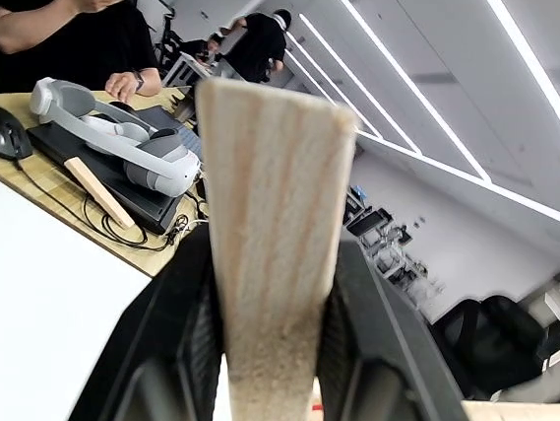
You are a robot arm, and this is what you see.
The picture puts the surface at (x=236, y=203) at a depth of 57mm.
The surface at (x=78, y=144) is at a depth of 518mm.
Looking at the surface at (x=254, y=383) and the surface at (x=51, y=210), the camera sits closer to the surface at (x=254, y=383).
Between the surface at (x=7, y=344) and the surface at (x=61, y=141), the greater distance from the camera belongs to the surface at (x=61, y=141).
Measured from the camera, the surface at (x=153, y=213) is 524mm away.
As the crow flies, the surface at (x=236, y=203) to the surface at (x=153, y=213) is 515mm.
